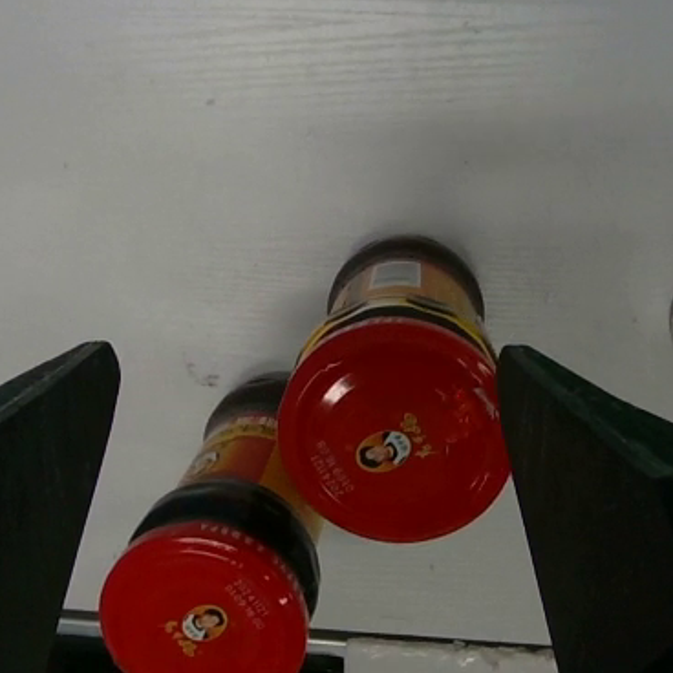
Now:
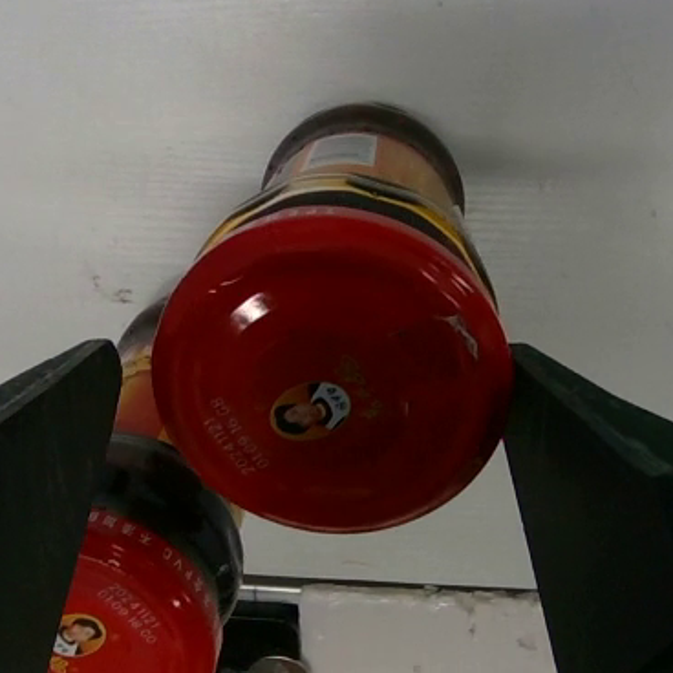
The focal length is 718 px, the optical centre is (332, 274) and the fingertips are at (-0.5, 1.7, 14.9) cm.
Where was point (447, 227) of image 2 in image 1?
[472, 331]
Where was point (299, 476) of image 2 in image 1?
[374, 497]
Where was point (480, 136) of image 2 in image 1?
[495, 258]
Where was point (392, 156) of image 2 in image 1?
[432, 279]
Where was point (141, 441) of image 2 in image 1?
[245, 483]
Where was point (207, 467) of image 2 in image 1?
[310, 492]
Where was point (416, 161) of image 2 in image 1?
[448, 282]
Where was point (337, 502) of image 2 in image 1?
[400, 516]
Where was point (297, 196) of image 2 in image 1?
[371, 309]
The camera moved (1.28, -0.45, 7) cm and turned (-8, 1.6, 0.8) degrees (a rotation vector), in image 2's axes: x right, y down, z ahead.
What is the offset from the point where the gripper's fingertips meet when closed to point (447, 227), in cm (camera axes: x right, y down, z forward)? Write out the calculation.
Match in image 1: (472, 331)
Lens distortion: small
Without the rotation = (472, 331) rotated by (8, -1.6, -0.8) degrees = (451, 229)
Disparity in x = 451 − 447 = 4 px, too small to triangulate
Estimated depth ≈ 14.0 cm
Right of the camera = (x − centre x) × depth ÷ focal length = (447 − 332) × 14.0 ÷ 718 = 2.2 cm
Down from the camera = (y − centre y) × depth ÷ focal length = (227 − 274) × 14.0 ÷ 718 = -0.9 cm
From the fingertips = (right, down, depth) − fingertips = (2.2, -0.9, 14.0) − (-0.5, 1.7, 14.9) = (2.7, -2.6, -0.9) cm
Would closing now pinch that exact spot? no
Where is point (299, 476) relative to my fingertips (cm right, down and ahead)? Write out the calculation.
Match in image 1: (374, 497)
Lens distortion: small
Without the rotation = (374, 497) rotated by (8, -1.6, -0.8) degrees = (355, 390)
Disparity in y = 390 − 476 = -86 px
Pixels from centre = 390 − 274 = 116 px
Depth = (focal length × move down − pixels from centre × move ahead) ÷ disparity = (718 × (-0.45) − 116 × 7) ÷ (-86) = (-323.1 − 812) ÷ (-86) = -1135.1 ÷ (-86) = 13.2 cm
Right of the camera = (x − centre x) × depth ÷ focal length = (299 − 332) × 13.2 ÷ 718 = -0.6 cm
Down from the camera = (y − centre y) × depth ÷ focal length = (476 − 274) × 13.2 ÷ 718 = 3.7 cm
From the fingertips = (right, down, depth) − fingertips = (-0.6, 3.7, 13.2) − (-0.5, 1.7, 14.9) = (-0.1, 2.0, -1.7) cm
Would closing now pinch that exact spot? maybe
